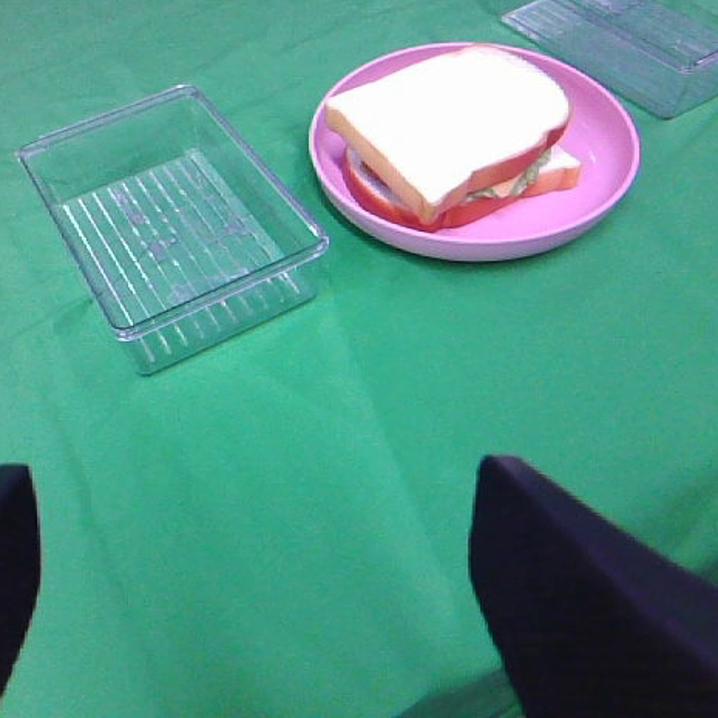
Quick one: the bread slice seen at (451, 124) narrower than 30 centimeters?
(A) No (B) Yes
B
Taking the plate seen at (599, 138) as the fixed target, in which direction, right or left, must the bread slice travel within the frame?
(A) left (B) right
B
